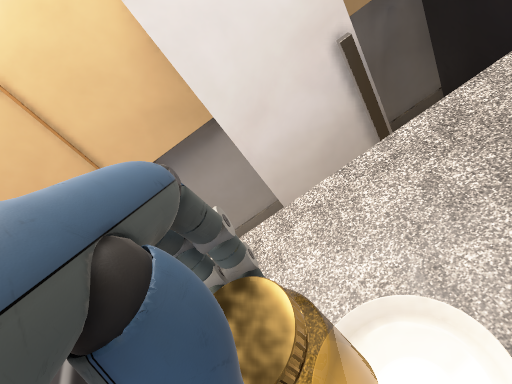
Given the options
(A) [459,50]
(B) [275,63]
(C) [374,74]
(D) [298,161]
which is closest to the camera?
(B) [275,63]

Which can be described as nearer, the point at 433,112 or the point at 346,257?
the point at 346,257

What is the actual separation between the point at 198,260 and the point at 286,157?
3.262ft

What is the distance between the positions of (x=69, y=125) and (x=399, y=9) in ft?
5.29

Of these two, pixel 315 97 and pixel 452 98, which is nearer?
pixel 452 98

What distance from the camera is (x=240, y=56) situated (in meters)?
1.00

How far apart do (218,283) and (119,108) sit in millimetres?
1139

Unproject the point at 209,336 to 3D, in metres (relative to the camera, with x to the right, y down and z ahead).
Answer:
(-0.016, 0.049, 0.119)

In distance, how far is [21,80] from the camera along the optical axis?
3.681 feet

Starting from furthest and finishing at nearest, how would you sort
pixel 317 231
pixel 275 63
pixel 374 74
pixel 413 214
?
pixel 374 74, pixel 275 63, pixel 317 231, pixel 413 214

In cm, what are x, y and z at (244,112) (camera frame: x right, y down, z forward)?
(-3.6, -25.1, 110.1)

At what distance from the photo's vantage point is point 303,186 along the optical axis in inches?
52.91

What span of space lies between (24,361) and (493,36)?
5.426ft

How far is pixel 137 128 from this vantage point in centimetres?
131.8

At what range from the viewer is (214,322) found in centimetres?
12.3

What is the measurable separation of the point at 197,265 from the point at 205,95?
32.97 inches

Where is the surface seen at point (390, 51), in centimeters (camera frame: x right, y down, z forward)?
(71.5, -74.7, 185.3)

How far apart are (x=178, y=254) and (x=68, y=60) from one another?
3.673 feet

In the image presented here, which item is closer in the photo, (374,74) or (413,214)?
(413,214)

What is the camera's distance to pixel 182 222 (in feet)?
0.70

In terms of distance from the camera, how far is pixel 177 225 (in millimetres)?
216

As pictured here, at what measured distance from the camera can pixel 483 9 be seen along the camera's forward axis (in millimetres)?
1258

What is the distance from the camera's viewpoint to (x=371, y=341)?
1.784 ft
